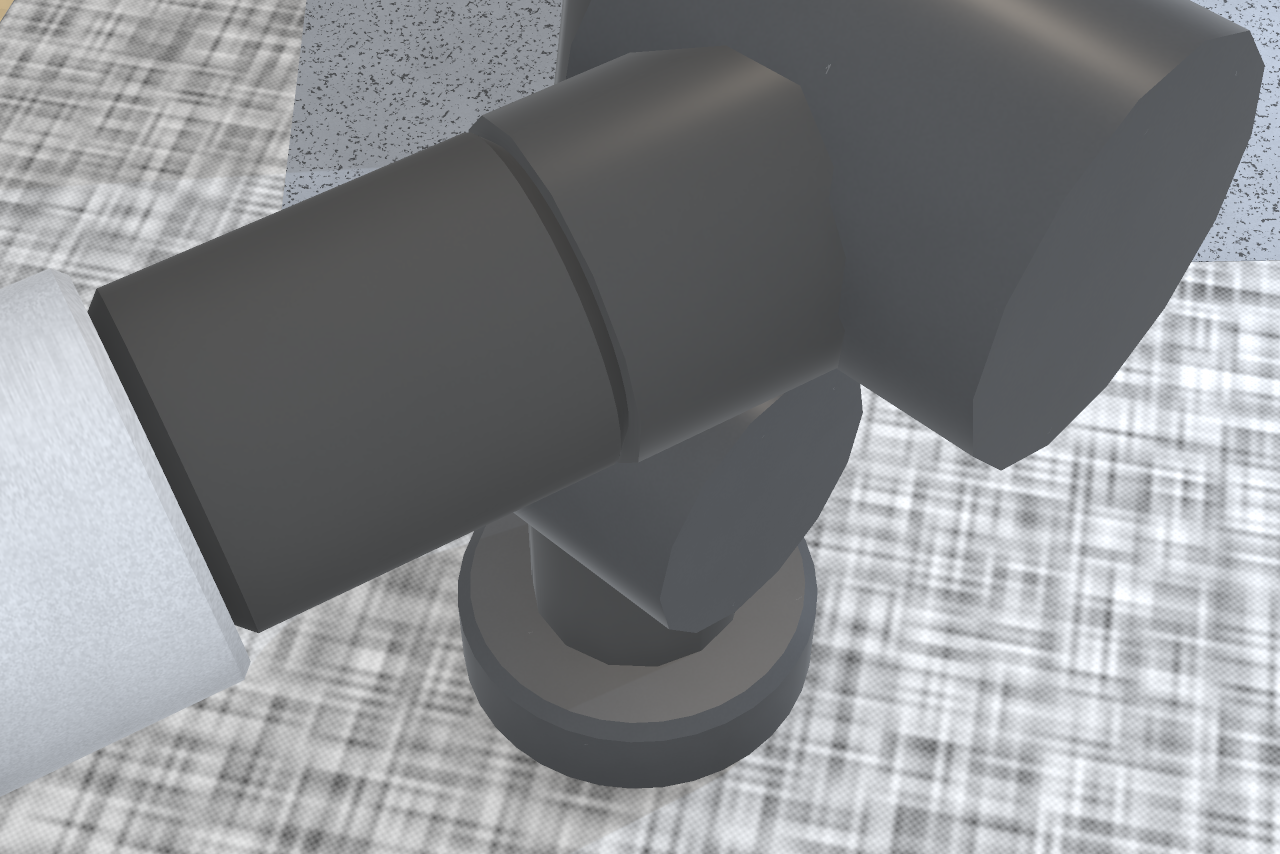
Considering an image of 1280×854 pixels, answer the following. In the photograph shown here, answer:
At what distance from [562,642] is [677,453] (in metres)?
0.117

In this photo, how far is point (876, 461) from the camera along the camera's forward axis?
68.6cm

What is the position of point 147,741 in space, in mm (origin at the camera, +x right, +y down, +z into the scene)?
(-150, 96, 616)

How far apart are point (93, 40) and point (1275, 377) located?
0.480 meters

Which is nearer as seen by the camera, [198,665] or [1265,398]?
[198,665]

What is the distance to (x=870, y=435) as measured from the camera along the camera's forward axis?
69.3 centimetres

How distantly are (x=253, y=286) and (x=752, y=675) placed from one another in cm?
31.3

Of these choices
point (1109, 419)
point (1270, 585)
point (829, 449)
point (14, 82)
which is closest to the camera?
point (829, 449)

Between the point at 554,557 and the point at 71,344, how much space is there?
0.283m

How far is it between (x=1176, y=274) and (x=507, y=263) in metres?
0.133

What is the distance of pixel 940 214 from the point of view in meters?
0.311

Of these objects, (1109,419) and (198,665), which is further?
(1109,419)

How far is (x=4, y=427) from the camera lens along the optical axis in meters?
0.288

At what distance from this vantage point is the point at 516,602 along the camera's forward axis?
0.607 m

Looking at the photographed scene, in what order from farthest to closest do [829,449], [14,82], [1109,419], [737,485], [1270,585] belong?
1. [14,82]
2. [1109,419]
3. [1270,585]
4. [829,449]
5. [737,485]

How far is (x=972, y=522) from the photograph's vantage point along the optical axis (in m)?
0.670

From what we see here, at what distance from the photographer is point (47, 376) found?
29.2 cm

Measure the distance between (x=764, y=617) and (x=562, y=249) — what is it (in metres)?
0.307

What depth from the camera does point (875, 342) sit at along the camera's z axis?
0.328 meters

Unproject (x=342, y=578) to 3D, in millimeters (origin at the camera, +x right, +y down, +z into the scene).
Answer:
(-47, 24, 318)

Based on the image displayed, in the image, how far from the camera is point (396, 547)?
1.047 feet

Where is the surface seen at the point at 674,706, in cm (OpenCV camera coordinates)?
(1.0, 8.1, 58.4)

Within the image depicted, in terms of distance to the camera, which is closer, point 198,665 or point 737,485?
point 198,665
